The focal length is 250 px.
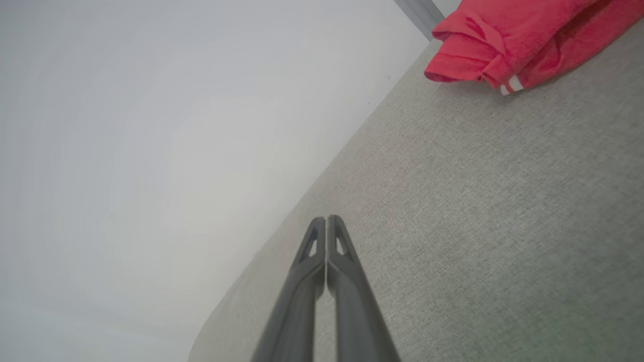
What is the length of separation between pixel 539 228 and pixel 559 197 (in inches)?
0.79

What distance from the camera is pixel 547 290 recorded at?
0.390 ft

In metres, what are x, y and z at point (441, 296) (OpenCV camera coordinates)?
(0.077, 0.075, 0.159)

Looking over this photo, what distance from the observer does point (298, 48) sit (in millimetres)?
497

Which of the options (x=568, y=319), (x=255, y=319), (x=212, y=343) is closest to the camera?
(x=568, y=319)

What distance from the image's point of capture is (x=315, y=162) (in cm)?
62.4

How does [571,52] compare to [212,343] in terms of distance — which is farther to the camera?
[212,343]

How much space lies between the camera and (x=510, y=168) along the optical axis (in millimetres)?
162

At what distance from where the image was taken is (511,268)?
0.444 ft

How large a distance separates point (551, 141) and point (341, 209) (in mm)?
202

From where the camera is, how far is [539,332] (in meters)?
0.115

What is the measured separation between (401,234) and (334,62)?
0.428 metres

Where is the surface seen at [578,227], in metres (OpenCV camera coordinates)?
(0.129, 0.024, 0.120)

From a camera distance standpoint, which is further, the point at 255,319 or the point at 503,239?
the point at 255,319

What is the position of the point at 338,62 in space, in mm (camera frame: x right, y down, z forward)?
(36, -246, 520)

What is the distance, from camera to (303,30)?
0.484m

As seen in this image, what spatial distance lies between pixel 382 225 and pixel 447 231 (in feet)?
0.209

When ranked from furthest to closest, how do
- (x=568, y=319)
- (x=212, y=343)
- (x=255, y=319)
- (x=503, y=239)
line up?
1. (x=212, y=343)
2. (x=255, y=319)
3. (x=503, y=239)
4. (x=568, y=319)

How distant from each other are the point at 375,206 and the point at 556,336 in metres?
0.159

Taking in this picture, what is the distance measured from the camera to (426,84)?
302 mm

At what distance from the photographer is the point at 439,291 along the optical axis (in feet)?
0.528

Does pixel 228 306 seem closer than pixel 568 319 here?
No

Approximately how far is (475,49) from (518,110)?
67mm
